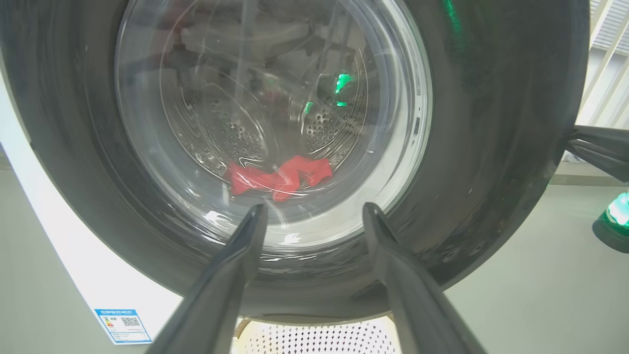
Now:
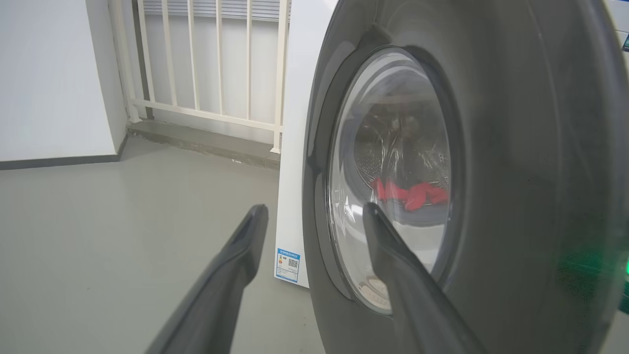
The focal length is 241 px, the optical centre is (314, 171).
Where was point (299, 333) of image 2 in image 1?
out of view
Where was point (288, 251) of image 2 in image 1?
[114, 309]
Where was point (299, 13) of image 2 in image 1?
out of view
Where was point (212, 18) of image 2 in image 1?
out of view
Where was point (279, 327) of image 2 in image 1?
out of view
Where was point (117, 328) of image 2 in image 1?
out of view
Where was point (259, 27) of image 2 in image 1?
out of view
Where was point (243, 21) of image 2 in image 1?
out of view
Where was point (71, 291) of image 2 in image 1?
out of view
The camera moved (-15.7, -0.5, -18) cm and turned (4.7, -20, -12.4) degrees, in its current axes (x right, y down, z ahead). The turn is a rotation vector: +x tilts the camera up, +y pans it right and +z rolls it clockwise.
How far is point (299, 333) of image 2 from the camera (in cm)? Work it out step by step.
Match in image 1: out of view, so can't triangulate
Estimated depth ~ 56.0 cm
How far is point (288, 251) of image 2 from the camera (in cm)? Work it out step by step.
Match in image 1: (114, 309)
Lens distortion: too large to triangulate
Estimated depth ~ 64.0 cm
